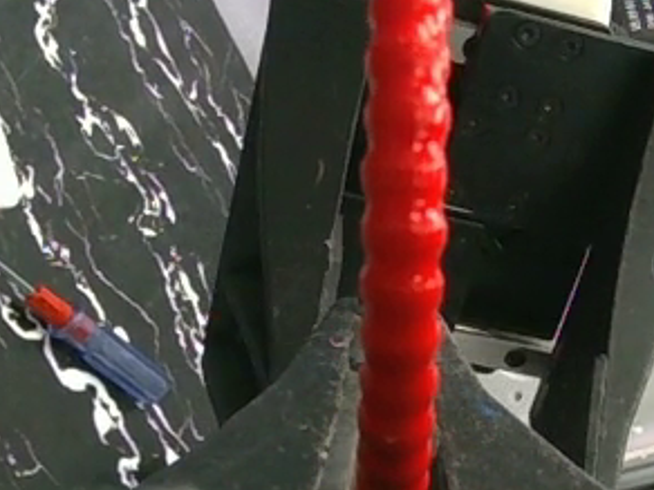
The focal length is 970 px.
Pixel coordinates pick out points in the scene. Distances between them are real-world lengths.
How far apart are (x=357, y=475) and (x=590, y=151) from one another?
0.480 ft

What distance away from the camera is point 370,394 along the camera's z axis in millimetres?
85

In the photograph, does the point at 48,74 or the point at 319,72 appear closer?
the point at 319,72

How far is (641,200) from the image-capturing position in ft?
0.659

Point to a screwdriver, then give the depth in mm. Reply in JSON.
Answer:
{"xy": [97, 345], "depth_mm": 519}

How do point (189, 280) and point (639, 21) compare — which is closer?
point (639, 21)

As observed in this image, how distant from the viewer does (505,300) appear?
0.233 metres

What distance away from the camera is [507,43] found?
20.6 cm

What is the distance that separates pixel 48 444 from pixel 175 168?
24.1cm

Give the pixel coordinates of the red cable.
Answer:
(406, 110)

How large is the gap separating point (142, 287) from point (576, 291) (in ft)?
1.338

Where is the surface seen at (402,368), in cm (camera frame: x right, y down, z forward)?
(0.7, 1.0, 8.3)

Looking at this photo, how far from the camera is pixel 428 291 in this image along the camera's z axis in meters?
0.077

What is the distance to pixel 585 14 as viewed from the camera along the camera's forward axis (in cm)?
21.2

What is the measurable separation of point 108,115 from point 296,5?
44.4cm

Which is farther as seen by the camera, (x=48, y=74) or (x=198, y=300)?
(x=198, y=300)

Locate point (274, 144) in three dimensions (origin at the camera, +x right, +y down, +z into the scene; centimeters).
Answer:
(-1.0, -2.0, 19.3)

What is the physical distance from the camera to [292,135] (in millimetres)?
193

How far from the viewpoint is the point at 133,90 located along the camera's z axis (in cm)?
65.3
